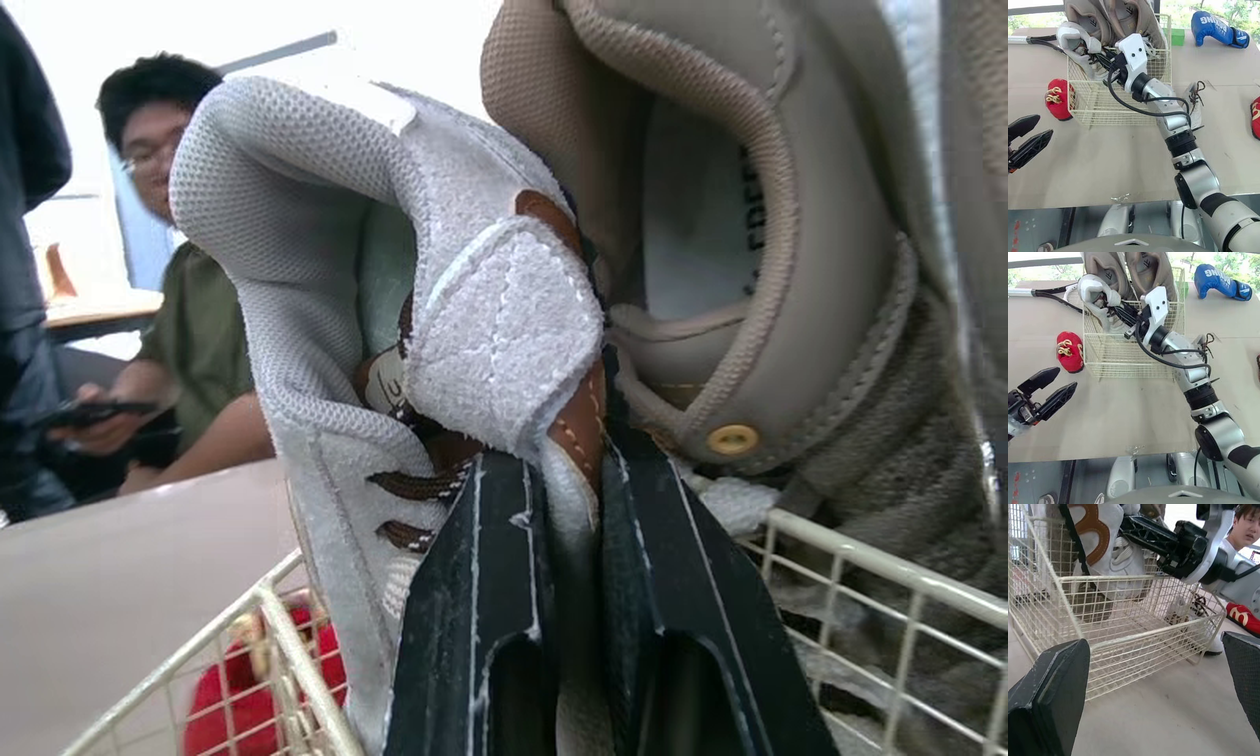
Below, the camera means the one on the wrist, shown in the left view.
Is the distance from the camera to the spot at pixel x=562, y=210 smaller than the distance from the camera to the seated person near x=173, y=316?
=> yes
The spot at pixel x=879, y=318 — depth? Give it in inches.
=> 3.8 in from the camera.
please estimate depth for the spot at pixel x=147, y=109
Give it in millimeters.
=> That's 890 mm.
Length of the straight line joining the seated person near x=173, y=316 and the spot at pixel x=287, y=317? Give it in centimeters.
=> approx 98.6 cm
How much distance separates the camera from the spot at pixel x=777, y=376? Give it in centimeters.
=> Somewhere near 9.8 cm.
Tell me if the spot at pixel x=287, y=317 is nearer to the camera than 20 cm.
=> yes
